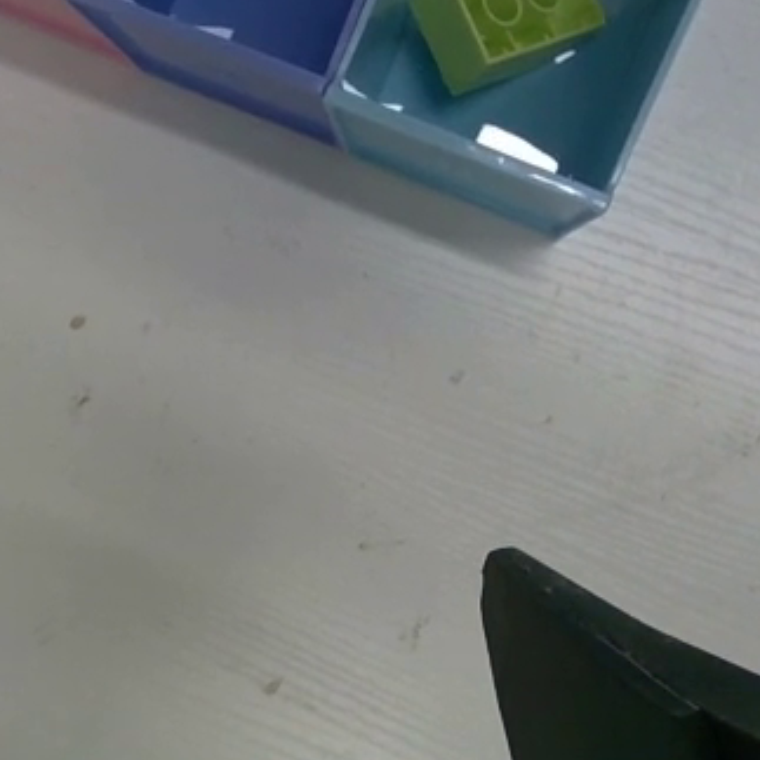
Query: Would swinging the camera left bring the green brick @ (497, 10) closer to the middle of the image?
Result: No
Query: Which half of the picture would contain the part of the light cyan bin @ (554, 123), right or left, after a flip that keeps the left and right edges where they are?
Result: Right
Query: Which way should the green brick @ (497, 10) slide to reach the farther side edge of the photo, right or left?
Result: Left
